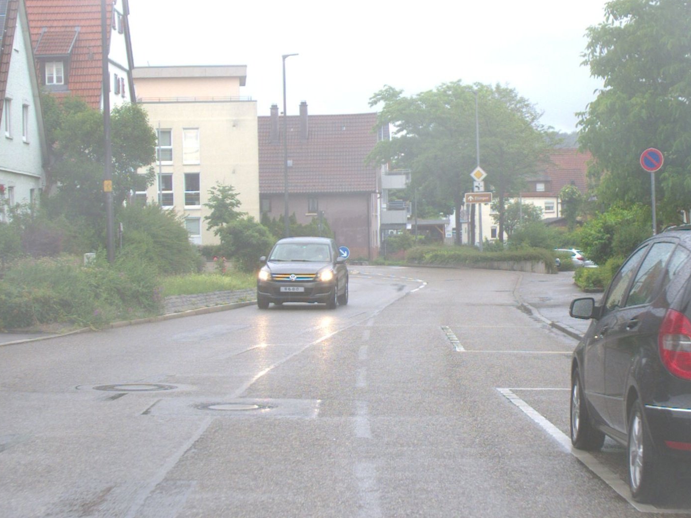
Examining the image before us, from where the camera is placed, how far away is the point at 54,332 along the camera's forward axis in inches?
1032

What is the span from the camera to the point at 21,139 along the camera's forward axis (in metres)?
46.7

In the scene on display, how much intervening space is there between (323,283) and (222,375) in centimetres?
1938

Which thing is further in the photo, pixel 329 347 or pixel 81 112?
pixel 81 112

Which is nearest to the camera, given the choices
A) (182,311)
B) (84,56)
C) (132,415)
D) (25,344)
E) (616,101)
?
(132,415)

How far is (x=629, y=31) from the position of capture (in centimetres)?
3694

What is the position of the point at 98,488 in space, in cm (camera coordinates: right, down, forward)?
(-148, 137, 1016)

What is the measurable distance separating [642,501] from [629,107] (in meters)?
27.3

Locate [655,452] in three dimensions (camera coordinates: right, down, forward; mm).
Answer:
(1778, 1101, 9709)

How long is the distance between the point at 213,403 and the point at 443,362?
602 centimetres

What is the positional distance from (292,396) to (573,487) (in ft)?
19.6

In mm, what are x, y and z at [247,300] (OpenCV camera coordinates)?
(-2213, 923, 38019)

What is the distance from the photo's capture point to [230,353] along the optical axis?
72.9 ft

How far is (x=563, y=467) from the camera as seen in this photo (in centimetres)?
1144

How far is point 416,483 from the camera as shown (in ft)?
34.8

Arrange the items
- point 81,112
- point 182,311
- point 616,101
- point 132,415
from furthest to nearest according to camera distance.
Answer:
point 81,112 > point 616,101 > point 182,311 > point 132,415

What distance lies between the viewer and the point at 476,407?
15.3 m

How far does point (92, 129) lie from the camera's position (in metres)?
51.4

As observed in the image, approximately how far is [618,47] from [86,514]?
29.3 metres

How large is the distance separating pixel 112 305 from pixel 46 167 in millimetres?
22846

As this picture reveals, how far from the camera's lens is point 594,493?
10320mm

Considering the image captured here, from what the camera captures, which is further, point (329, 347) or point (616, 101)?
point (616, 101)

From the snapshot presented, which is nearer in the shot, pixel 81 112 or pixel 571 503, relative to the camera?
pixel 571 503
